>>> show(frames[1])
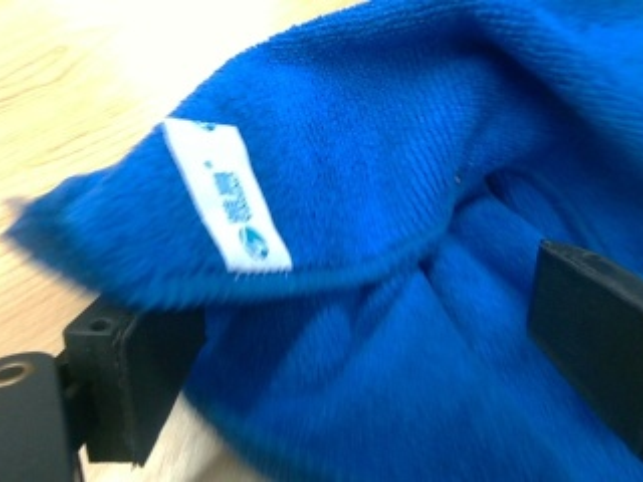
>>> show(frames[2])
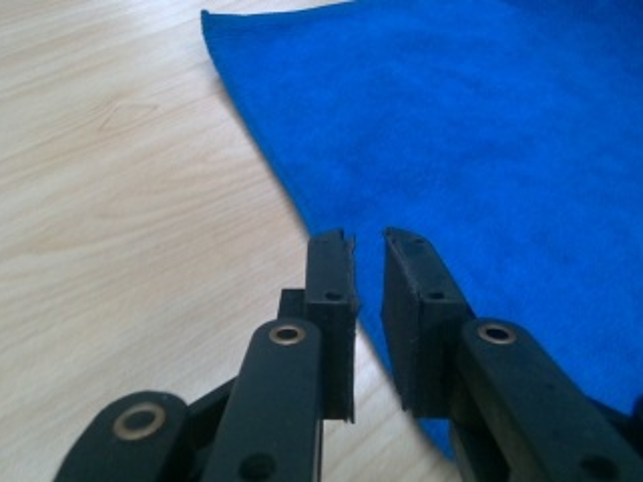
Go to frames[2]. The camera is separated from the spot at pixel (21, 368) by 15.2 centimeters.
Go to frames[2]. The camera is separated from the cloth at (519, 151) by 22.6 centimeters.
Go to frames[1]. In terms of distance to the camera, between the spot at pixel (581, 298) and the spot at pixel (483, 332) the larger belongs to the spot at pixel (483, 332).
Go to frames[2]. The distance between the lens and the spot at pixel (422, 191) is 20.7 centimeters.
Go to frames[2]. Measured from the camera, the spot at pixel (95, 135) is 21.8 centimeters away.
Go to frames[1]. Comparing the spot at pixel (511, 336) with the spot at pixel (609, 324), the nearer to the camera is the spot at pixel (609, 324).
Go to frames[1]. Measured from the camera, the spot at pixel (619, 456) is 9.1 centimeters away.
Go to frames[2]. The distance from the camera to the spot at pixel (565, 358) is 16.0 centimeters.
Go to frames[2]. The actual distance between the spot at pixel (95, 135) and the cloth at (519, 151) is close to 21.6 centimeters.
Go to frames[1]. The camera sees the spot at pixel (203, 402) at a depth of 9.8 centimeters.
